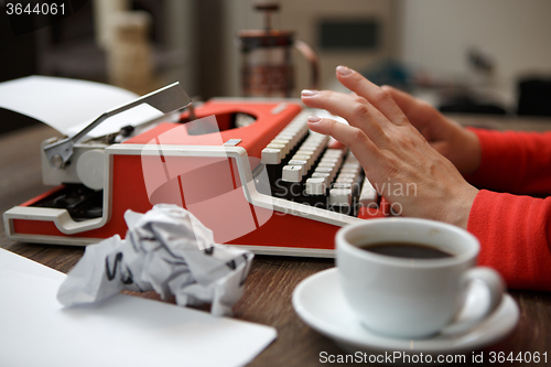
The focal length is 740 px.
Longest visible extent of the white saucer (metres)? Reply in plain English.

Lengthwise, the white saucer comes in at around 0.136 metres.

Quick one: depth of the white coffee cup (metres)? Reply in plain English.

The camera's distance to the white coffee cup comes out to 0.440 metres.

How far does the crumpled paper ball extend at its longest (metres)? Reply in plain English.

In the real world, the longest dimension of the crumpled paper ball is about 0.128 metres.

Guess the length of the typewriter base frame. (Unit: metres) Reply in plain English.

End to end, the typewriter base frame spans about 0.289 metres.

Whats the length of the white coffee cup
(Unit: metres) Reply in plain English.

The real-world length of the white coffee cup comes to approximately 0.102 metres.

